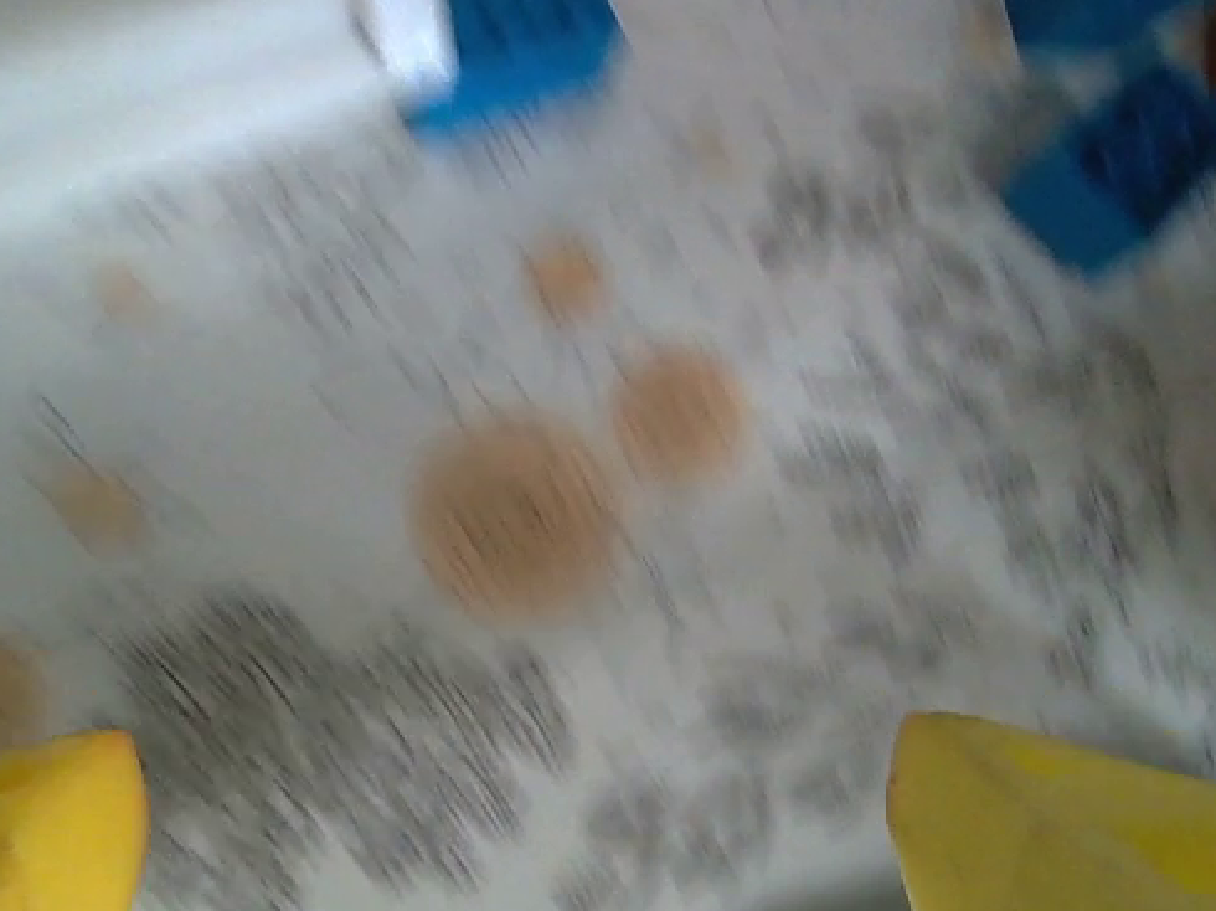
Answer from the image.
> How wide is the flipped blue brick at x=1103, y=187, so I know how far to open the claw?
2.9 centimetres
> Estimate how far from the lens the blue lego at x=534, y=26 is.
About 20.0 centimetres.
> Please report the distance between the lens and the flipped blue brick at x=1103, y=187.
I'd estimate 21.4 centimetres.
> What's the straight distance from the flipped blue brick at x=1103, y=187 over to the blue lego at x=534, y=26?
Best guess: 13.2 centimetres.
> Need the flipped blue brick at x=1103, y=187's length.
It's 5.2 centimetres long.
